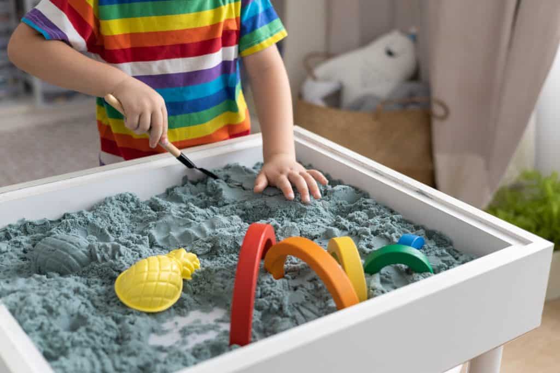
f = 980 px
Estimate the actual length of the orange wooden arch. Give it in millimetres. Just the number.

112

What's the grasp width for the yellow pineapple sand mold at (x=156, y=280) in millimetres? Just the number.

61

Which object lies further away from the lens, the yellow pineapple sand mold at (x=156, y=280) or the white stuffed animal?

white stuffed animal

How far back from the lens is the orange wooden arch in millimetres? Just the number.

1093

